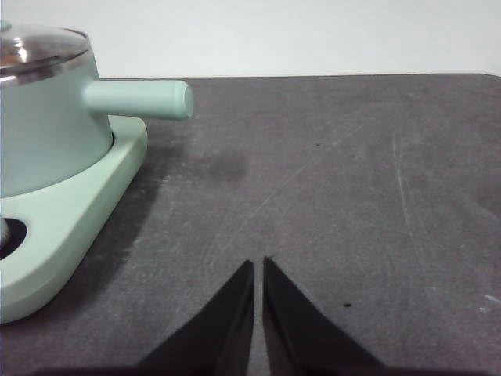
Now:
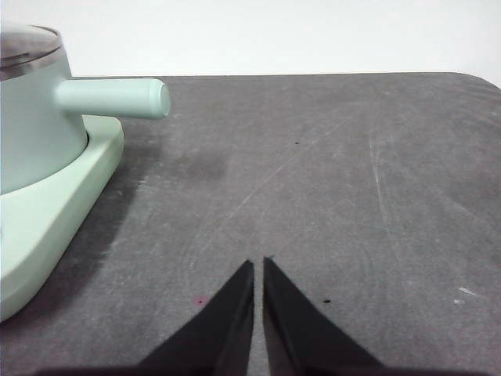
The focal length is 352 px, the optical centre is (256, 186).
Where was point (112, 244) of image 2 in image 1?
[135, 242]
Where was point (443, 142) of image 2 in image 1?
[470, 145]
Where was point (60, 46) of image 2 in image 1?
[88, 48]
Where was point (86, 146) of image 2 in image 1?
[111, 145]
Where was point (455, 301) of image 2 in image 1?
[481, 308]
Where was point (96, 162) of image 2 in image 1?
[121, 161]
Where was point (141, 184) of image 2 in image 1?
[163, 183]
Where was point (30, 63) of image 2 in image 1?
[61, 65]
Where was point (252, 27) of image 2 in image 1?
[274, 29]
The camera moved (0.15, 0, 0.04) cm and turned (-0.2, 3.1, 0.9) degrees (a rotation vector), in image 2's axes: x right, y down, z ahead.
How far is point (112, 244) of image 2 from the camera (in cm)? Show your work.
Match in image 1: (135, 242)
Lens distortion: small
Without the rotation = (135, 242) rotated by (0.2, -3.1, -0.9) degrees = (114, 244)
Shift in x = 114 − 112 = 2 px, too small to triangulate
Depth ≈ 29.4 cm
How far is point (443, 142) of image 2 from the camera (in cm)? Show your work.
Match in image 1: (470, 145)
Lens distortion: small
Without the rotation = (470, 145) rotated by (0.2, -3.1, -0.9) degrees = (444, 142)
Shift in x = 444 − 443 = 1 px, too small to triangulate
Depth ≈ 44.2 cm
